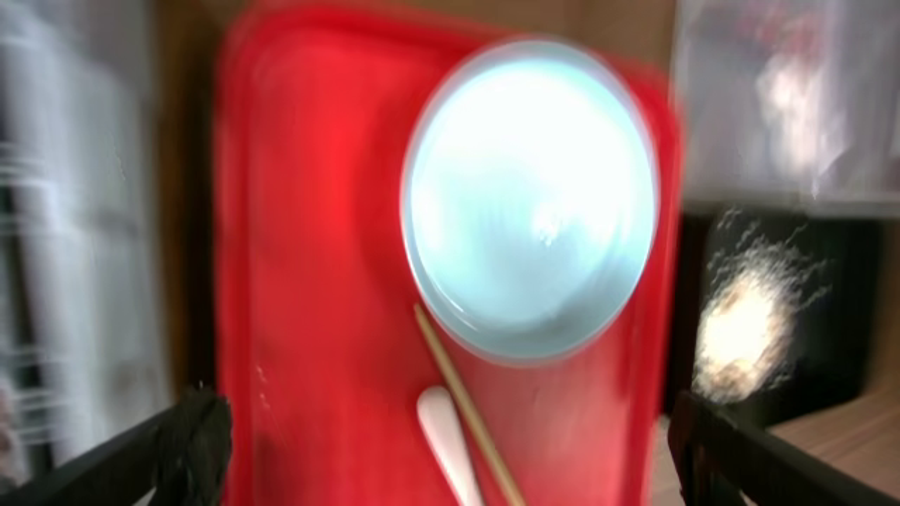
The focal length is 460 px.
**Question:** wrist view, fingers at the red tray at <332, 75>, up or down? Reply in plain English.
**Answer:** From the wrist cam's viewpoint, getting the tool on the red tray at <332, 75> means going up.

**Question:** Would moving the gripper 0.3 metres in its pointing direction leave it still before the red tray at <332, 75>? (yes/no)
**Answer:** No.

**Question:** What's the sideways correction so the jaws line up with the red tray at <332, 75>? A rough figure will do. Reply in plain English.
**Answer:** The lateral move that lines the hand up with the red tray at <332, 75> is 0.06 metres to the left.

